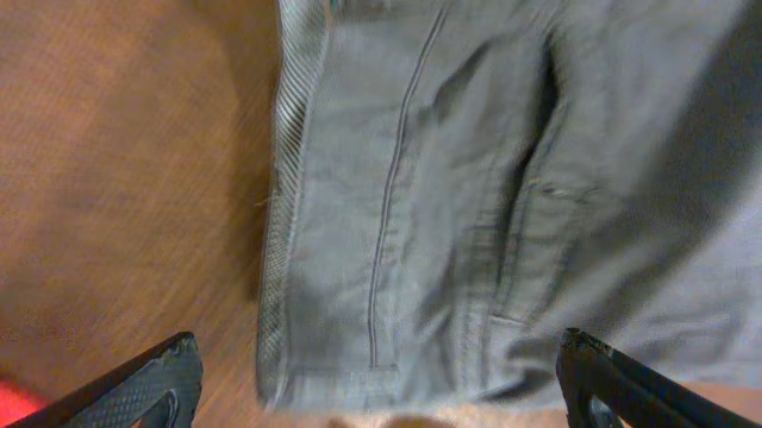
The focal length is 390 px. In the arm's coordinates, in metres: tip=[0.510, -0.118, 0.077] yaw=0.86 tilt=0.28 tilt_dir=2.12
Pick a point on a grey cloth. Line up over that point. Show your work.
Grey cloth: pixel (517, 200)
Spot straight below the gripper: (364, 257)
Gap right in the image ≈ 0.070 m
Gap up in the image ≈ 0.025 m
Image right, in the arm's axes = (cos(yaw), sin(yaw)) = (cos(0.86), sin(0.86)) = (0.652, 0.758)
Image up, in the arm's axes = (-sin(yaw), cos(yaw)) = (-0.758, 0.652)
Move = gap right × image right + gap up × image up = 0.070 × (0.652, 0.758) + 0.025 × (-0.758, 0.652) = (0.027, 0.069) m
New position = tip + move = (0.510, -0.118) + (0.027, 0.069) = (0.537, -0.049) m
Length of the move = √(0.027² + 0.069²) = 0.074 m
Lined up before moving (within 0.02 m)? 0.074 ≥ 0.02, so no
